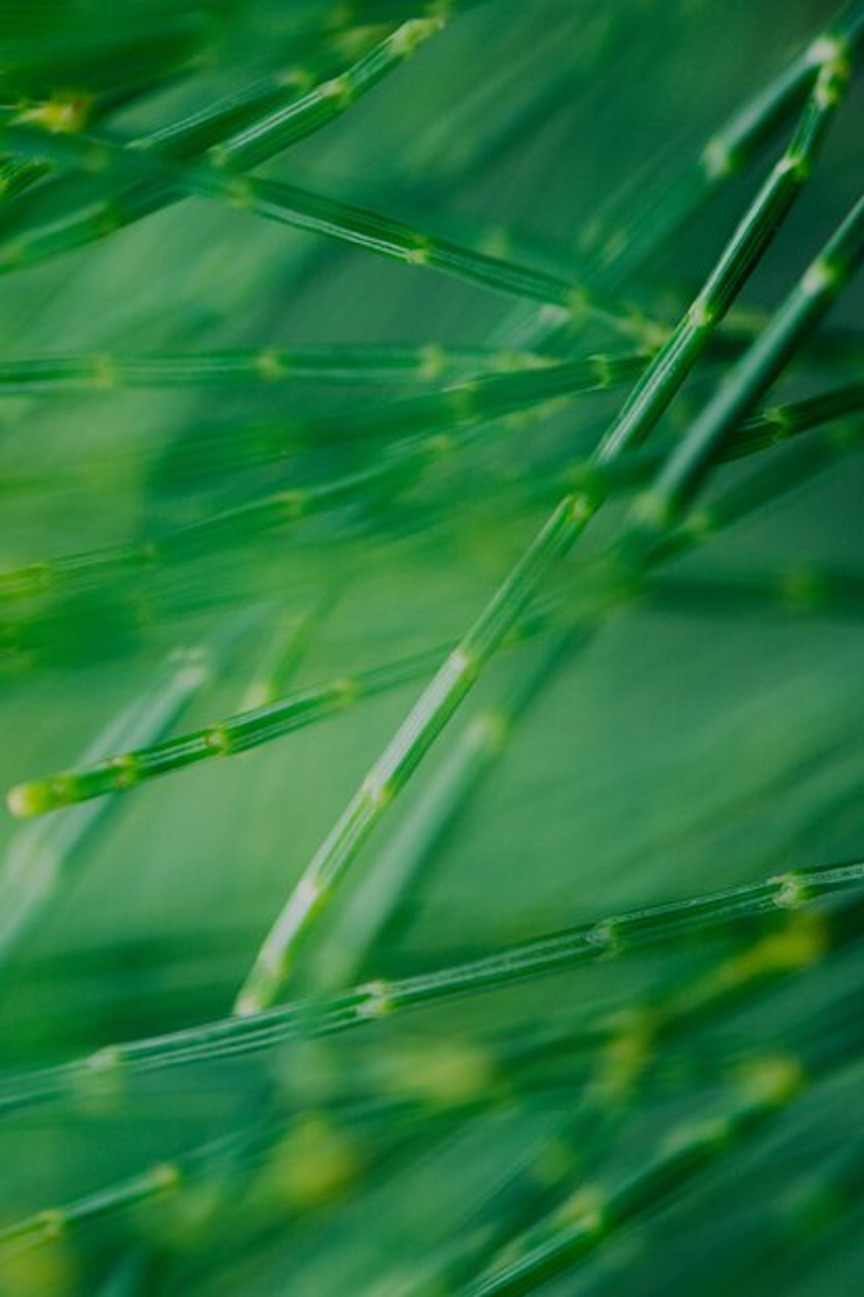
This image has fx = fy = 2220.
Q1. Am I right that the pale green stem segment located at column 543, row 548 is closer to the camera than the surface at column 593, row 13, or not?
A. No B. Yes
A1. B

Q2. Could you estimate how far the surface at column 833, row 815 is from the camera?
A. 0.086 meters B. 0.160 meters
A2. B

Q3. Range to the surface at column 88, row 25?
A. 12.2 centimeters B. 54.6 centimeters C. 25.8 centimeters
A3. A

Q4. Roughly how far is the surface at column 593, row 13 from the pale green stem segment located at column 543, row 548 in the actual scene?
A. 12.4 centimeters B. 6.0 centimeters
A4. B

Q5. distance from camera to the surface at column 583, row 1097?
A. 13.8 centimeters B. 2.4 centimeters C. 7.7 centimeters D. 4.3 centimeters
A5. A

